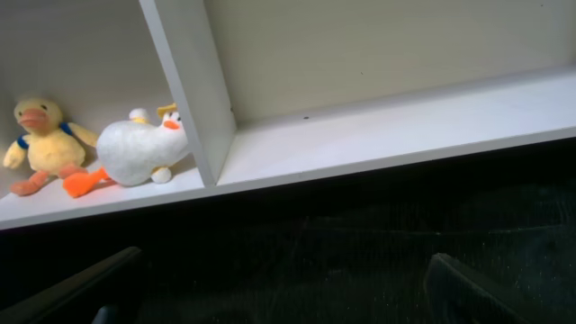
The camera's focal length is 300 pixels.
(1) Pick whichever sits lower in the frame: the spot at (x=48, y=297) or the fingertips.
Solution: The spot at (x=48, y=297).
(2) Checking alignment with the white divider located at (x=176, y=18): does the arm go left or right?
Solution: Left.
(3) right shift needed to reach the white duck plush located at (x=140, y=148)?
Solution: No.
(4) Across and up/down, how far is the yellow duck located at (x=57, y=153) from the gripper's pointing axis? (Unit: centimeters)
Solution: Left by 31.5 centimeters; down by 10.0 centimeters.
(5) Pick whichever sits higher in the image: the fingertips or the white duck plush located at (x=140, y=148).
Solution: The white duck plush located at (x=140, y=148).
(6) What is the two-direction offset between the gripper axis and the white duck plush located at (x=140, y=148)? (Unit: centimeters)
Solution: Left by 16.3 centimeters; down by 6.2 centimeters.
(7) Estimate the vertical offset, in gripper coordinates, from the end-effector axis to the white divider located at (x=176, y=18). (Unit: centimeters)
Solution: Up by 6.4 centimeters.
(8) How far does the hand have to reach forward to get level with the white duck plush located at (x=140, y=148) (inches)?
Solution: About 8.4 inches.
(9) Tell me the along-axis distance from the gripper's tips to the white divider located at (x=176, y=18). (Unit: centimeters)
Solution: About 24.1 centimeters.
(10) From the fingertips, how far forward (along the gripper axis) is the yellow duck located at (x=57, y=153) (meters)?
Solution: About 0.275 meters.
